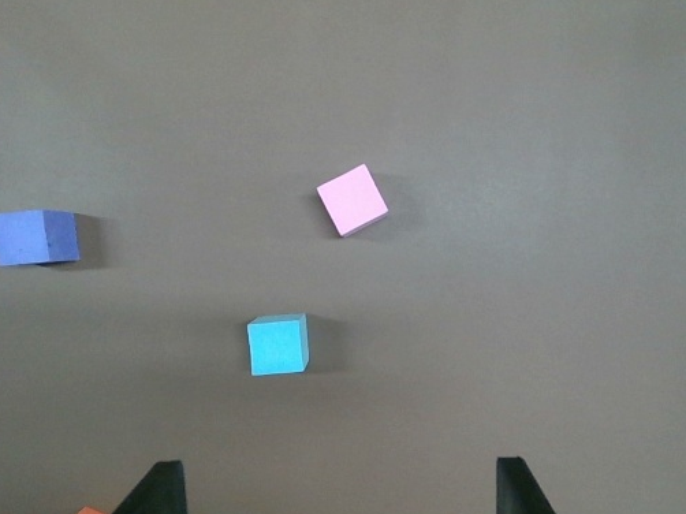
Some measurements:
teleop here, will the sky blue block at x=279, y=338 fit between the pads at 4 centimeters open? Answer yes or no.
no
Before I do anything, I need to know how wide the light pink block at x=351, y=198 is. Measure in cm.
5.9 centimeters
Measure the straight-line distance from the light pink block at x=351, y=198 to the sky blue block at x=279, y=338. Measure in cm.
17.4 centimeters
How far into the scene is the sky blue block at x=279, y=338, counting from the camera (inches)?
23.1 inches
